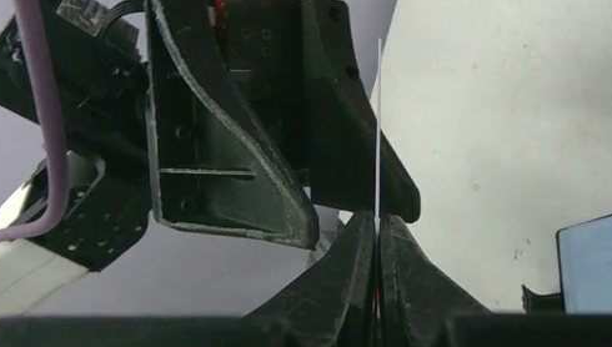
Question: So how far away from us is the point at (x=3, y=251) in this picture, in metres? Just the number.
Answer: 0.357

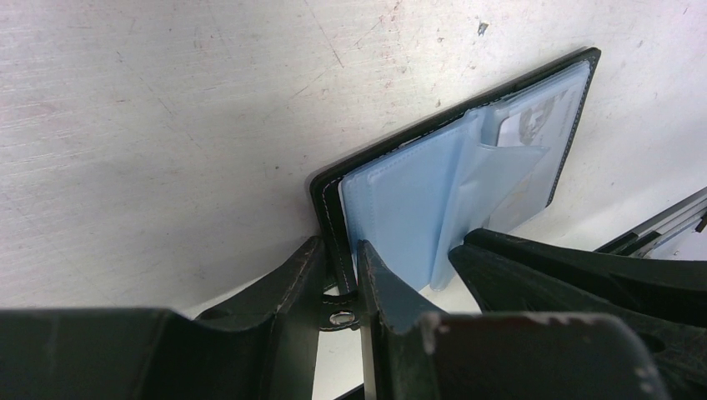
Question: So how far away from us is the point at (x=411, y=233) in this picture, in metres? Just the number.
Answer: 0.167

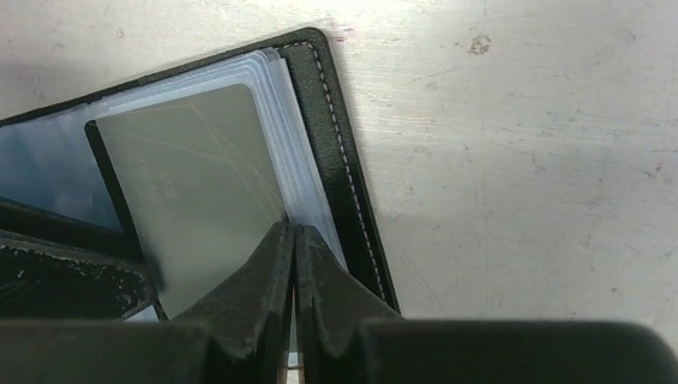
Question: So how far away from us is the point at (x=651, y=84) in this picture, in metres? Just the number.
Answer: 0.127

